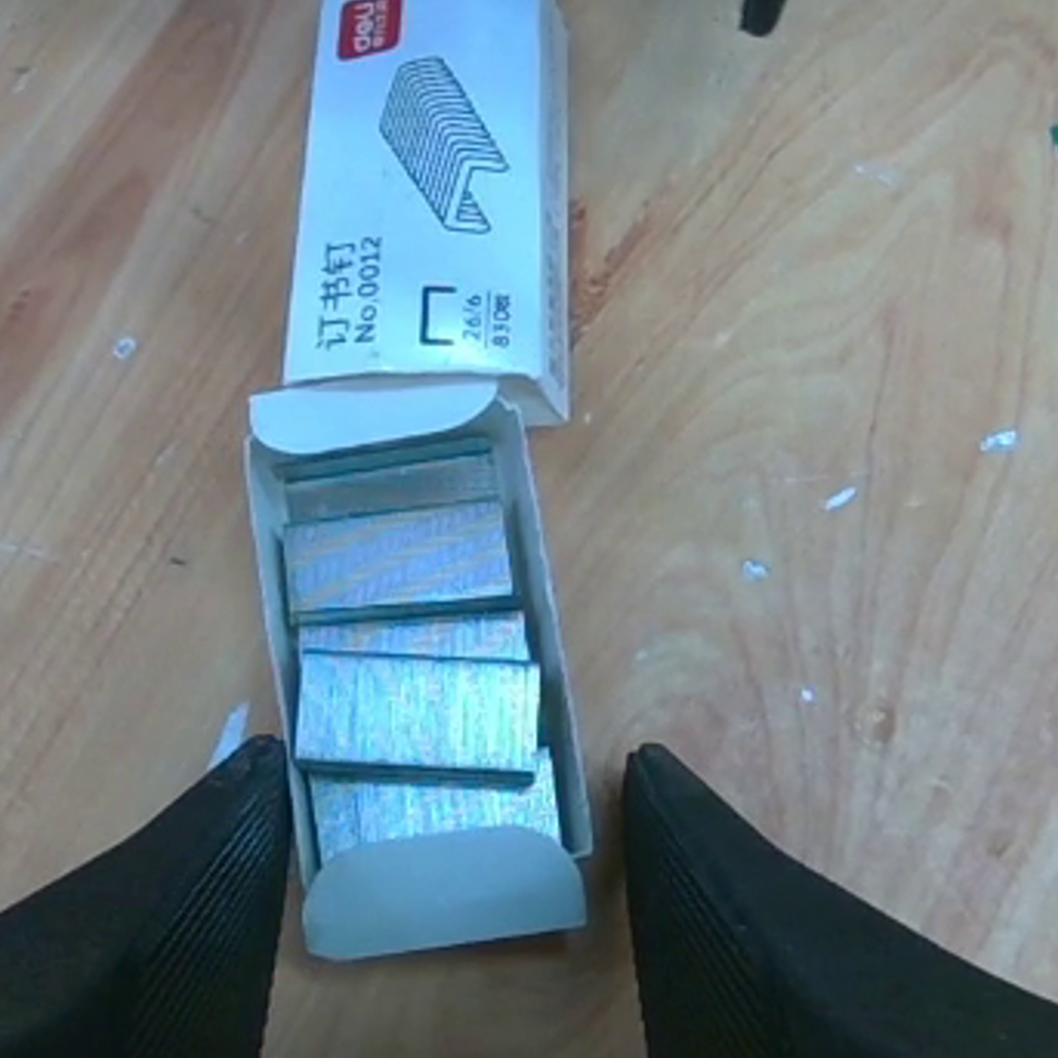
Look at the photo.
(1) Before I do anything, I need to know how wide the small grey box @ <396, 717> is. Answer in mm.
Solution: 13
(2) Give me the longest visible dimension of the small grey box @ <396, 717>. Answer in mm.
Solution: 26
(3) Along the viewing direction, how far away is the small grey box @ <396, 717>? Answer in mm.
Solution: 144
